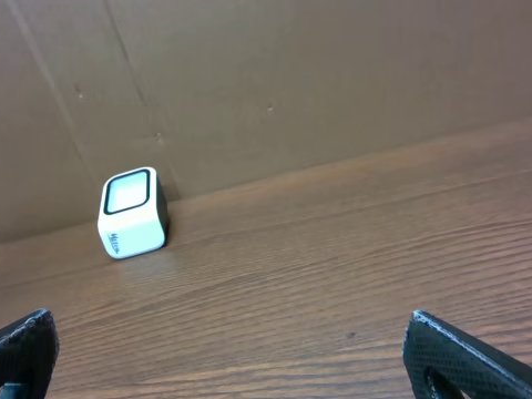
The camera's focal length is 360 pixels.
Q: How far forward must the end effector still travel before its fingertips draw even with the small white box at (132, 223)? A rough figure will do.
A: 37 cm in the pointing direction.
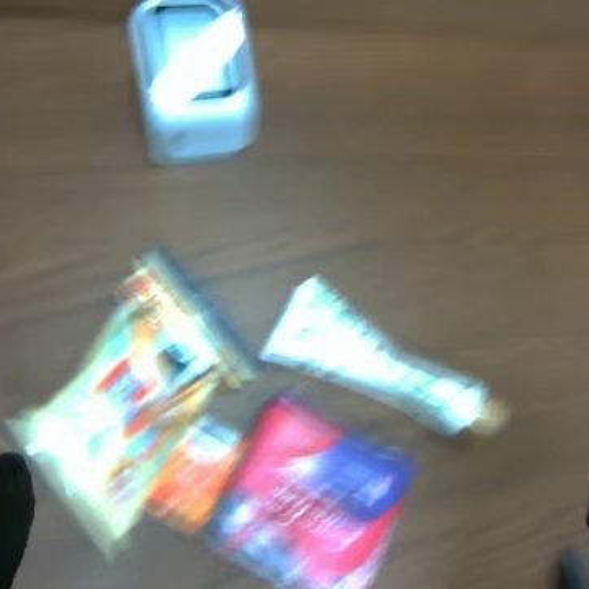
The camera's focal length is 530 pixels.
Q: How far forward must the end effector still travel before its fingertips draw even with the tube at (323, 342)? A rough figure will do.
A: 35 cm in the pointing direction.
